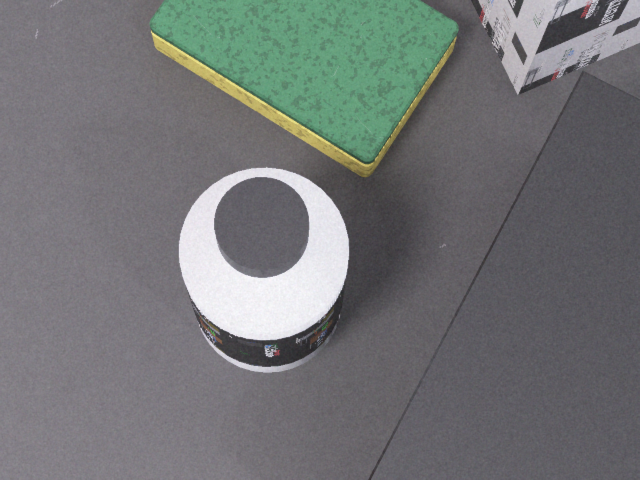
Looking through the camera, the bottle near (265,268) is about 523 mm away.
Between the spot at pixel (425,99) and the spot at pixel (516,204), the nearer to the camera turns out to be the spot at pixel (516,204).
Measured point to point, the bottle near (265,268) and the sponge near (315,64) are 145 mm apart.
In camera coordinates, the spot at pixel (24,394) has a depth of 642 mm.
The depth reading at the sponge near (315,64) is 645 mm.
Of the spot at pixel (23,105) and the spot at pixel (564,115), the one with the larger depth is the spot at pixel (23,105).
